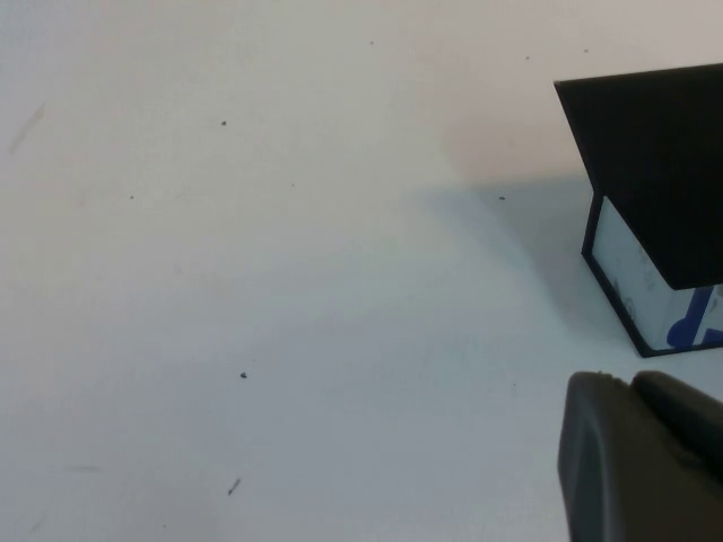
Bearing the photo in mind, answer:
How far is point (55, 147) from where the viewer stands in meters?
0.501

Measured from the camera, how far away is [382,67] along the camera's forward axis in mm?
543

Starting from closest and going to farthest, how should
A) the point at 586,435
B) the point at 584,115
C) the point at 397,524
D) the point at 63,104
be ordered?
the point at 586,435 < the point at 397,524 < the point at 584,115 < the point at 63,104

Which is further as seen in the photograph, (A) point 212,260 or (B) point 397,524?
(A) point 212,260

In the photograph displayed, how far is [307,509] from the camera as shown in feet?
0.901

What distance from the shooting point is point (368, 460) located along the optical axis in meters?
0.288

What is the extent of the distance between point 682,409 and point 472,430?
0.204m

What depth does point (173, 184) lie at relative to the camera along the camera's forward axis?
0.452 meters

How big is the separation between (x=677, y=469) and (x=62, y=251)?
39.6 cm

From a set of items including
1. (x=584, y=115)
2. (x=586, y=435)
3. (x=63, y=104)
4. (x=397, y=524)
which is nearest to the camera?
(x=586, y=435)

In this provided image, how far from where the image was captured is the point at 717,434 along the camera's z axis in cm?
8.9

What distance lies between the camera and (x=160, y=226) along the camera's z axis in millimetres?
420

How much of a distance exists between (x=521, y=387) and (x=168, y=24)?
1.662ft

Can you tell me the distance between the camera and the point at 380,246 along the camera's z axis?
387mm

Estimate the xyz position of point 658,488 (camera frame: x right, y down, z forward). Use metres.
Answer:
(0.033, 0.023, 0.076)

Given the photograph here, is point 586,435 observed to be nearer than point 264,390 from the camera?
Yes

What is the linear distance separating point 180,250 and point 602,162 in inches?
9.30

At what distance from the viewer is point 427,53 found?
0.551 m

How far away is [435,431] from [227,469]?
9.0 cm

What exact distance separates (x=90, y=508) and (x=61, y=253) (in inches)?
7.09

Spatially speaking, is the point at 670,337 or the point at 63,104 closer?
the point at 670,337

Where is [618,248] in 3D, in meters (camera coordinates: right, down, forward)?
(0.122, -0.015, 0.319)

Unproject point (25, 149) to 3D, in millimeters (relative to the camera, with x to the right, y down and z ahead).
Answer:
(-242, -96, 503)
